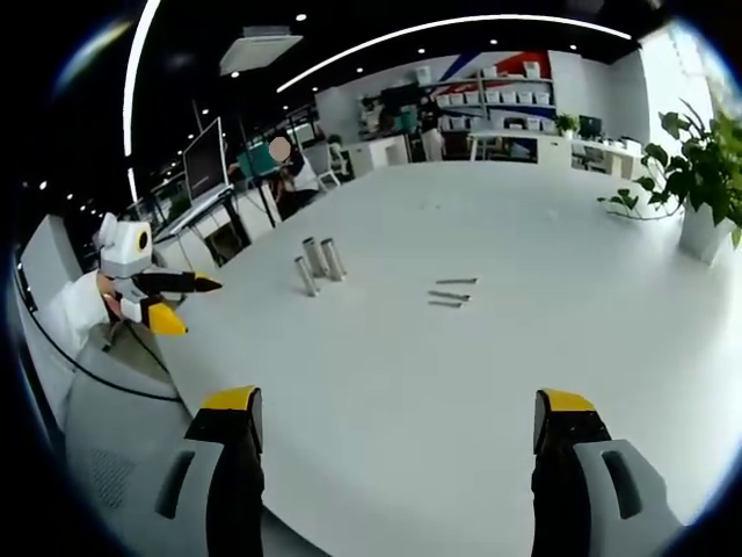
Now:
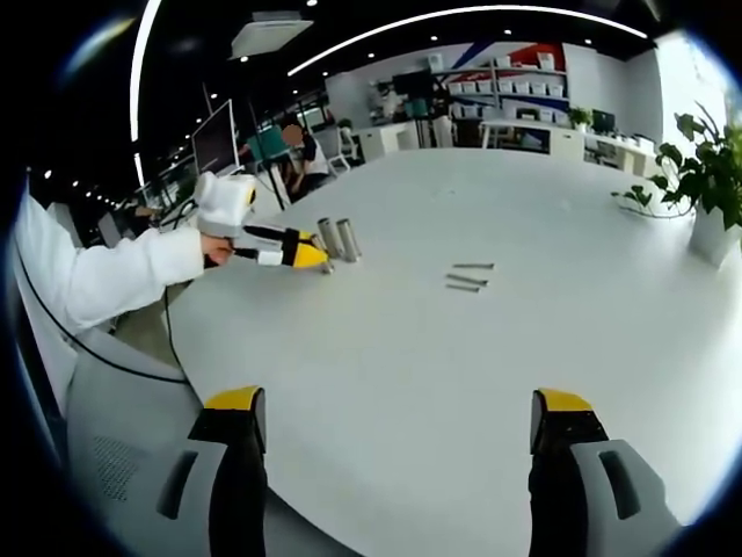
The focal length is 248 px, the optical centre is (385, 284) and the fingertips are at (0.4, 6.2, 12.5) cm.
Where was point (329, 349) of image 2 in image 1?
[316, 367]
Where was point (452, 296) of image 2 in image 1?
[437, 312]
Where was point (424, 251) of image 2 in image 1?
[409, 268]
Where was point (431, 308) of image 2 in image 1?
[415, 324]
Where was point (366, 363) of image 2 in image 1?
[353, 380]
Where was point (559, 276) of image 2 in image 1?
[544, 286]
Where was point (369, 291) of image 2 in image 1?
[354, 310]
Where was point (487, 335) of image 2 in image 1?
[471, 349]
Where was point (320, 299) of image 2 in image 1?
[307, 319]
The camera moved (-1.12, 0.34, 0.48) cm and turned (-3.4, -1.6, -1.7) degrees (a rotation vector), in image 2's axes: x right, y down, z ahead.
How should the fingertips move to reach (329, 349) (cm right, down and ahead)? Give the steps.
In image 1: (316, 367)
Lens distortion: small
With the camera's turn undone = (316, 367) rotated by (3.4, 1.6, 1.7) degrees = (322, 348)
Parallax in x = 322 - 329 = -7 px, too small to triangulate
Depth by eye: about 24.8 cm
Right of the camera: about -5.8 cm
Down from the camera: about 6.8 cm
Offset = (right, down, depth) - fingertips = (-5.8, 6.8, 24.8) - (0.4, 6.2, 12.5) = (-6.2, 0.6, 12.3) cm
Is that point where the fingertips would close? no
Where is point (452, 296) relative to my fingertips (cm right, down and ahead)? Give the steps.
In image 1: (437, 312)
Lens distortion: too large to triangulate
Depth by eye: about 27.2 cm
Right of the camera: about 7.6 cm
Down from the camera: about 1.4 cm
Offset = (right, down, depth) - fingertips = (7.6, 1.4, 27.2) - (0.4, 6.2, 12.5) = (7.2, -4.8, 14.7) cm
Is that point where the fingertips would close? no
